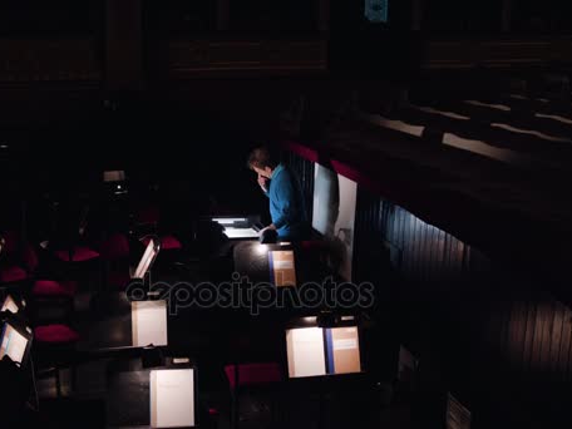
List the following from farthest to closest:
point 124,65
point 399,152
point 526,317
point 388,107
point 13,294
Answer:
point 124,65 > point 388,107 > point 399,152 > point 13,294 > point 526,317

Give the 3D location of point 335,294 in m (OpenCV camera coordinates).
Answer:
(0.49, 0.79, 8.00)

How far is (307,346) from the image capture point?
6468 mm

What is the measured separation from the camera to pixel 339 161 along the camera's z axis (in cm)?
843

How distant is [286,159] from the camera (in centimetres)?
1299

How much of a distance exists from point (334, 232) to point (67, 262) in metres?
4.02

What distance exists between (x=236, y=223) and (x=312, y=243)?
3.40 feet

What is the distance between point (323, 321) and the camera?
255 inches

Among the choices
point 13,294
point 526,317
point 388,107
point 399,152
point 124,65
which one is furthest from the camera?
point 124,65

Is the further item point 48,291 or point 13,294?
point 48,291

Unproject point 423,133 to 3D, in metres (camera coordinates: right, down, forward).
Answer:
(1.56, -0.92, 9.20)

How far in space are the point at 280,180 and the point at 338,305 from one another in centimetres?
229

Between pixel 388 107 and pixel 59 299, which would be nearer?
pixel 59 299

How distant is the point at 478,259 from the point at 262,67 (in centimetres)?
922

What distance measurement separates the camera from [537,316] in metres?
5.75

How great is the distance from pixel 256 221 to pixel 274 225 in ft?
2.56

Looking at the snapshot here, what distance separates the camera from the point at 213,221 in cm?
1072

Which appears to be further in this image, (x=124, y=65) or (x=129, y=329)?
(x=124, y=65)

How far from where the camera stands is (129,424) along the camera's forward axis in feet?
18.8

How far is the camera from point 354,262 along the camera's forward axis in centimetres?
985

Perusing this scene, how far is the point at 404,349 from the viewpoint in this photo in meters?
7.96

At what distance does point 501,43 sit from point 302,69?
12.4 feet

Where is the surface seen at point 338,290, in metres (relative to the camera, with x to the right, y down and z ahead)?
(0.53, 0.78, 8.25)
